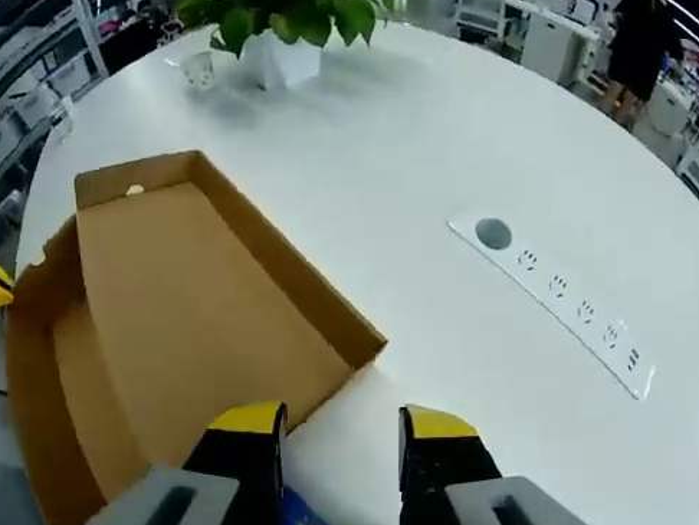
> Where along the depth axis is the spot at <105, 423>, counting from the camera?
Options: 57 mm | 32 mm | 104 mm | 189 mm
189 mm
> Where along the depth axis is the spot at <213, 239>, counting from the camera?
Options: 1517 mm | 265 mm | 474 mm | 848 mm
265 mm
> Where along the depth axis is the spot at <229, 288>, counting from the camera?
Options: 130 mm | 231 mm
231 mm
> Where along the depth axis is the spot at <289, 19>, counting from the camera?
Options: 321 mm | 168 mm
321 mm
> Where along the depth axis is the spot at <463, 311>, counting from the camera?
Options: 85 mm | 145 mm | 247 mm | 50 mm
247 mm
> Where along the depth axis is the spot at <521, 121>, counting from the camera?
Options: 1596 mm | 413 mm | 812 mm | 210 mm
413 mm
